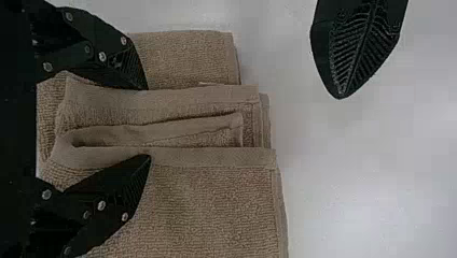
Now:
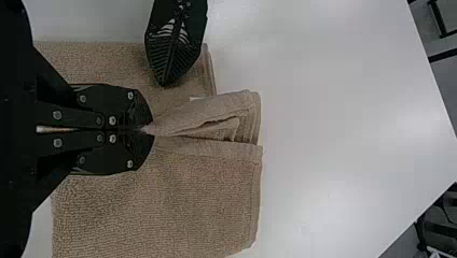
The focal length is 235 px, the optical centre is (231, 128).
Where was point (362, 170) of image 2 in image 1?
[436, 173]
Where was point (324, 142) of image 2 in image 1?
[385, 140]
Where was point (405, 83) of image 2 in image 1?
out of view
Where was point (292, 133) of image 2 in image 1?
[343, 130]
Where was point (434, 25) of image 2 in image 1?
out of view
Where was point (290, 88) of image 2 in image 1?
hidden
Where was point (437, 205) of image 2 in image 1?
out of view
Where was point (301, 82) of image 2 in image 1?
hidden
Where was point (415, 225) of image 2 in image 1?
out of view
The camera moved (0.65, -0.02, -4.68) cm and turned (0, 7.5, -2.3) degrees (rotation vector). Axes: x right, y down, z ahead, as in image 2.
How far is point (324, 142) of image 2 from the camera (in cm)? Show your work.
Same point in image 1: (385, 140)
Lens distortion: small
Without the rotation = (385, 140) rotated by (0, -7.5, 2.3) degrees = (344, 144)
Disparity in x = 344 - 324 = 20 px
Pixels from centre = 344 - 231 = 113 px
Depth = (focal length * move right - pixels from centre * move ahead) / disparity = (235 * 0.65 - 113 * (-4.68)) / 20 = (152.75 - (-528.84)) / 20 = 681.59 / 20 = 34.1 cm
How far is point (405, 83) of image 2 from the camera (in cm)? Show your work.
Same point in image 1: out of view, so can't triangulate
Estimated depth ~ 42.7 cm
